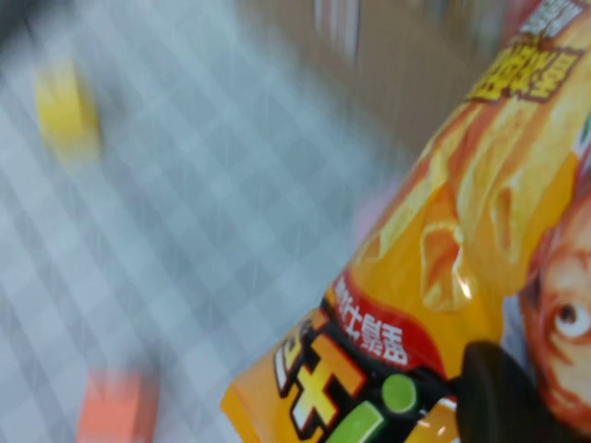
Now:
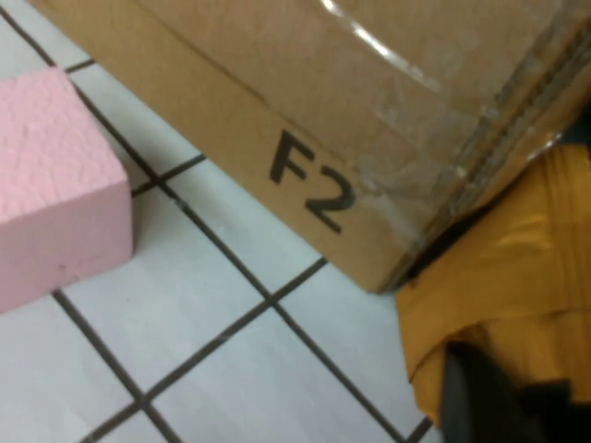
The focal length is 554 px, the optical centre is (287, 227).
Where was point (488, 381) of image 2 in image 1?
on the gripper
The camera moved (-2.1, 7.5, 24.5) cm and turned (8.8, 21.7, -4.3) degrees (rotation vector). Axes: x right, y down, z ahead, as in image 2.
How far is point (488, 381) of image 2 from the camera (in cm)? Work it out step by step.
In image 1: it moves with the camera, so can't triangulate
Depth by eye: about 9.6 cm
